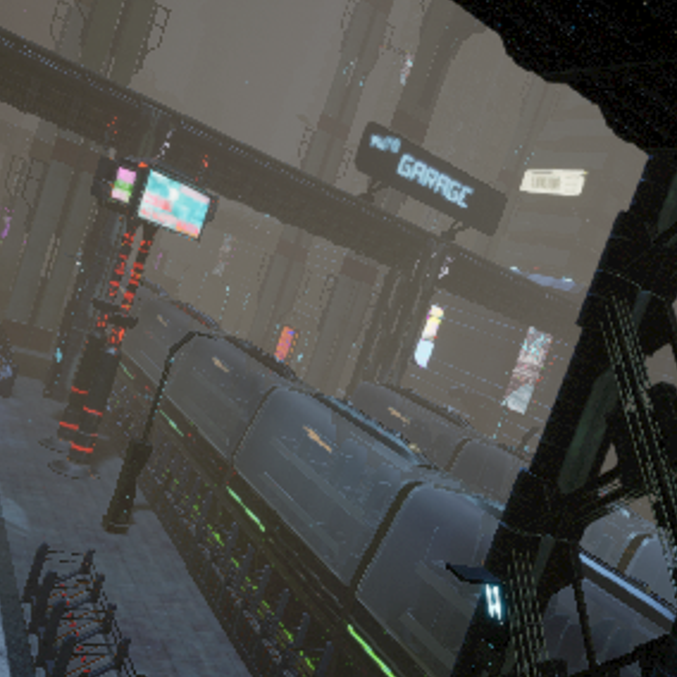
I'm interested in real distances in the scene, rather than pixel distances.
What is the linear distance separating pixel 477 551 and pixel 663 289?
8657 mm

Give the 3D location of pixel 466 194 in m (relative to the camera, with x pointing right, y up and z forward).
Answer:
(6.05, 6.41, 35.35)

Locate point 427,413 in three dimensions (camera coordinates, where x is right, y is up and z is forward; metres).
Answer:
(7.12, -5.90, 58.04)

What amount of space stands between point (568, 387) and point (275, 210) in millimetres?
27908

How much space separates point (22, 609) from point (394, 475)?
843cm

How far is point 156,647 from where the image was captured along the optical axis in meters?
15.5

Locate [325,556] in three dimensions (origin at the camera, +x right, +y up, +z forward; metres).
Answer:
(-0.24, -5.41, 18.63)

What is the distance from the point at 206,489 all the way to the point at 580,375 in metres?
18.3

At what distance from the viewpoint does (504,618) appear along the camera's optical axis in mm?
7455

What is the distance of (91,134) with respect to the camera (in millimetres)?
32136

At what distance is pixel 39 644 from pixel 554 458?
10.9 meters

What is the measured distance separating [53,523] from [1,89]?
16928 millimetres

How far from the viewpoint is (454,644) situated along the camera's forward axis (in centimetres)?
1497

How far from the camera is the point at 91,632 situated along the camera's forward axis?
14.0 m

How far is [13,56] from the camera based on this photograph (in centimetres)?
2995

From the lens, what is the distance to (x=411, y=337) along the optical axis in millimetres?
38811

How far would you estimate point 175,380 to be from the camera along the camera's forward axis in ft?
99.8

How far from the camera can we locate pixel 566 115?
7411 cm
